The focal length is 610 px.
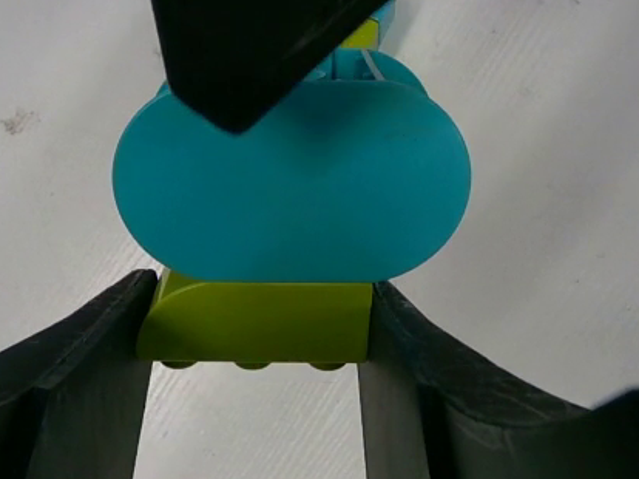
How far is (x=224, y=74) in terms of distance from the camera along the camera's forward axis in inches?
2.91

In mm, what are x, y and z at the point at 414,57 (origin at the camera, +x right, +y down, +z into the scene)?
(48, -93, 310)

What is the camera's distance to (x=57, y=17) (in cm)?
32.8

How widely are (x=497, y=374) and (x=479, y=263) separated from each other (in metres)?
0.216

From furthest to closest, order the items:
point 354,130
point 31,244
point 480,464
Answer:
1. point 31,244
2. point 354,130
3. point 480,464

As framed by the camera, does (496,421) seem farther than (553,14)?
No

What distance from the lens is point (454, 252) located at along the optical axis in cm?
30.0

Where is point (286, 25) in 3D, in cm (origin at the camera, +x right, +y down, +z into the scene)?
(-0.4, -2.5, 6.9)

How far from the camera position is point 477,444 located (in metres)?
0.059

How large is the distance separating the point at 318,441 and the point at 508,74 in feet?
0.668

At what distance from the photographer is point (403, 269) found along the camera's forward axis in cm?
11.3

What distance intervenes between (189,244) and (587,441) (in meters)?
0.078

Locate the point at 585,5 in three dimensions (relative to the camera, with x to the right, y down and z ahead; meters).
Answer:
(0.133, -0.117, 0.306)

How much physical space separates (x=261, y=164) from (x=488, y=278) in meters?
0.219

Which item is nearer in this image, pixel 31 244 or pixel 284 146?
pixel 284 146

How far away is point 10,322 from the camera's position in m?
0.314

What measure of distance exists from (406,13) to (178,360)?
0.249 meters

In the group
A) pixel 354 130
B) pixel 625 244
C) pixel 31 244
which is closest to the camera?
pixel 354 130

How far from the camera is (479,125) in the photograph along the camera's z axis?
0.999 feet

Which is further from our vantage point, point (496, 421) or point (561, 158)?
point (561, 158)

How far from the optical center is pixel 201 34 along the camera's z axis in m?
0.070

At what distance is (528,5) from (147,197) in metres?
0.270

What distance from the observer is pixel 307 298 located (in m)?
0.118
